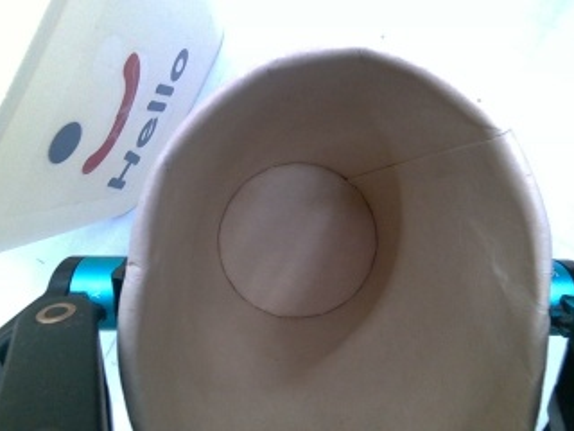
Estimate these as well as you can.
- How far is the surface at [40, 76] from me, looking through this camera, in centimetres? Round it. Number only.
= 9
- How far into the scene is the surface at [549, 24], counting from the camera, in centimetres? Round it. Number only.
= 22
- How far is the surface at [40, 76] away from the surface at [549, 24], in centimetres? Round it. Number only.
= 25
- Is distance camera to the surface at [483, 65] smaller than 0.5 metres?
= Yes
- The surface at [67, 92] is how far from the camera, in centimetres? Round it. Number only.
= 10
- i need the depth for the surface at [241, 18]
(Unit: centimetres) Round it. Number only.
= 22
